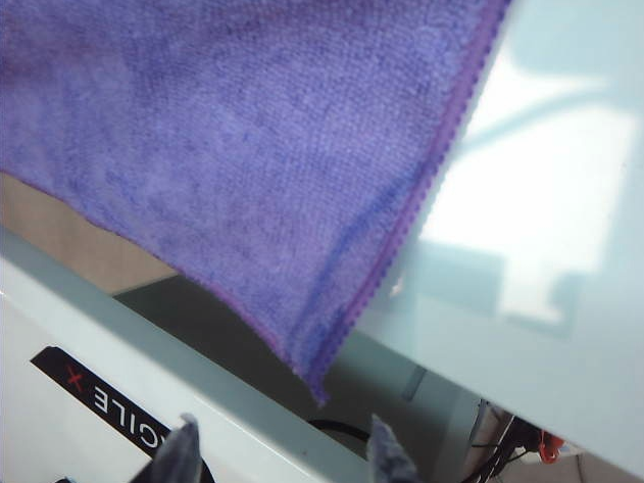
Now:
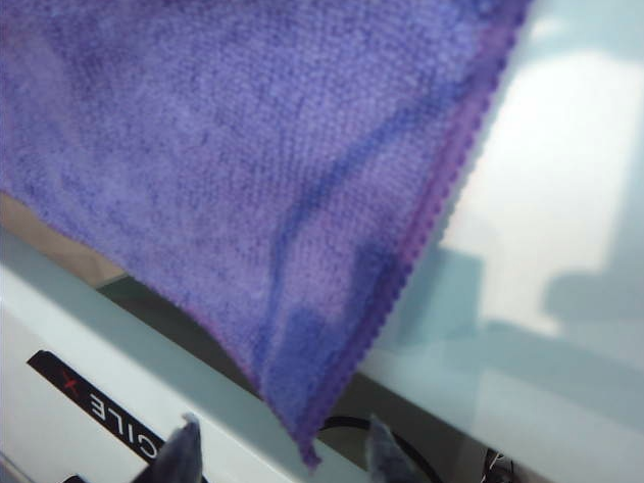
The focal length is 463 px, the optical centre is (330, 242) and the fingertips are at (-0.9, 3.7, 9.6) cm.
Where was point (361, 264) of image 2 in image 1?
[367, 234]
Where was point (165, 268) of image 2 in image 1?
[195, 250]
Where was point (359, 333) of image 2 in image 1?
[365, 286]
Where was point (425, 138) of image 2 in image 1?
[420, 132]
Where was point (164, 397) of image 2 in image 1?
[170, 386]
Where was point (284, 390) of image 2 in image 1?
[299, 341]
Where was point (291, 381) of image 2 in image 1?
[306, 332]
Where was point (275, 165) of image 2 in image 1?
[302, 157]
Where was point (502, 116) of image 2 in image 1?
[476, 117]
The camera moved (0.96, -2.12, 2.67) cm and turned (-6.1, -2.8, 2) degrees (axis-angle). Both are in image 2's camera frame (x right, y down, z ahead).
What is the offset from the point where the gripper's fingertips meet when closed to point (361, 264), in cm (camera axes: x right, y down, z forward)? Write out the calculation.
In image 1: (367, 234)
Lens distortion: small
With the camera's turn undone = (367, 234) rotated by (6.1, 2.8, -2) degrees = (389, 183)
Shift in y = 183 - 264 = -81 px
Pixels from centre = 183 - 242 = -59 px
Depth = (focal length * move down - pixels from centre * move ahead) / shift = (463 * (-2.12) - (-59) * 2.67) / (-81) = (-981.56 - (-157.53)) / (-81) = -824.03 / (-81) = 10.2 cm
Right of the camera = (x - centre x) * depth / focal length = (361 - 330) * 10.2 / 463 = 0.7 cm
Down from the camera = (y - centre y) * depth / focal length = (264 - 242) * 10.2 / 463 = 0.5 cm
Offset = (right, down, depth) - fingertips = (0.7, 0.5, 10.2) - (-0.9, 3.7, 9.6) = (1.6, -3.2, 0.6) cm
Between the fingers? no
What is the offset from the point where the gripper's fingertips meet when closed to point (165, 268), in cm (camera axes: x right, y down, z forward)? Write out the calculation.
In image 1: (195, 250)
Lens distortion: small
With the camera's turn undone = (195, 250) rotated by (6.1, 2.8, -2) degrees = (218, 205)
Shift in y = 205 - 268 = -63 px
Pixels from centre = 205 - 242 = -37 px
Depth = (focal length * move down - pixels from centre * move ahead) / shift = (463 * (-2.12) - (-37) * 2.67) / (-63) = (-981.56 - (-98.79)) / (-63) = -882.77 / (-63) = 14.0 cm
Right of the camera = (x - centre x) * depth / focal length = (165 - 330) * 14.0 / 463 = -5.0 cm
Down from the camera = (y - centre y) * depth / focal length = (268 - 242) * 14.0 / 463 = 0.8 cm
Offset = (right, down, depth) - fingertips = (-5.0, 0.8, 14.0) - (-0.9, 3.7, 9.6) = (-4.1, -2.9, 4.4) cm
Between the fingers? no
